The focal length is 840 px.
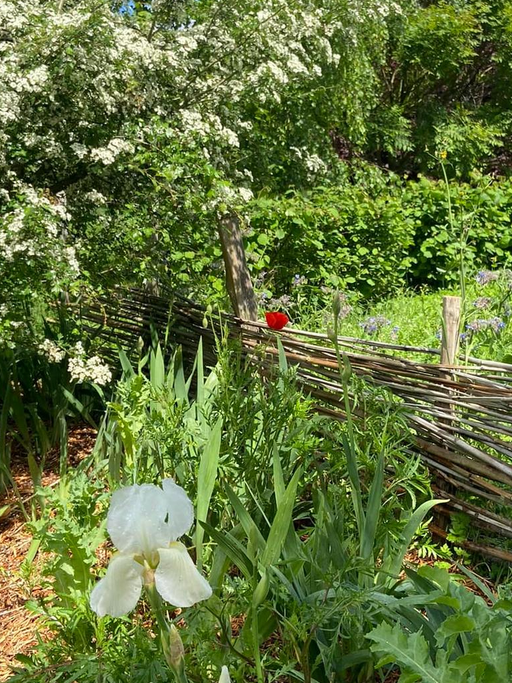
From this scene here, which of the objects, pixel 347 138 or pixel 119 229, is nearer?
pixel 119 229

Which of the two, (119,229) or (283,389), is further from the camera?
(119,229)

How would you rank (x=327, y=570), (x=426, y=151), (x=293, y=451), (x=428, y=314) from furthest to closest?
(x=426, y=151)
(x=428, y=314)
(x=293, y=451)
(x=327, y=570)

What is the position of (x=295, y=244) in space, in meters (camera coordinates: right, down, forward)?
(0.38, -0.93, 7.97)

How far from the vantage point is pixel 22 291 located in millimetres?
3203

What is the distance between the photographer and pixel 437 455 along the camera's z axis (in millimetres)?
2777

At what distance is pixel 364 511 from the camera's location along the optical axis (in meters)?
2.22

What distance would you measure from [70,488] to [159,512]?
5.39 ft

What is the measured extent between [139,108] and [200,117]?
1.02ft

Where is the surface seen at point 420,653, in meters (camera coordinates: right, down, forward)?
(0.29, 0.55, 1.52)

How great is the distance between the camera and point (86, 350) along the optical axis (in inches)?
153

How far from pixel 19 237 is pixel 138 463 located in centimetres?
112

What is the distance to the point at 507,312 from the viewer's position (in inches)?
196

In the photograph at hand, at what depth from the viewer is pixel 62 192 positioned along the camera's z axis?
3707 millimetres

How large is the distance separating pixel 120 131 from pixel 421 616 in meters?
2.71

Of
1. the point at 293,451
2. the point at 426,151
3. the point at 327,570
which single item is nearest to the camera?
the point at 327,570

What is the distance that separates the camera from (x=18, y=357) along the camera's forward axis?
3839 millimetres

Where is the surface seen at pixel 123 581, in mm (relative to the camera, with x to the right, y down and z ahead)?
(-160, 291, 1066)

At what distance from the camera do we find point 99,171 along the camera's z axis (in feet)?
12.3

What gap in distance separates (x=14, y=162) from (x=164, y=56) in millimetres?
926

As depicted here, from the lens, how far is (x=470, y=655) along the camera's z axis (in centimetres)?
130

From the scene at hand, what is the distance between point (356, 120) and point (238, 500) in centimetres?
833

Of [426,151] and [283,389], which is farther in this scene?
[426,151]
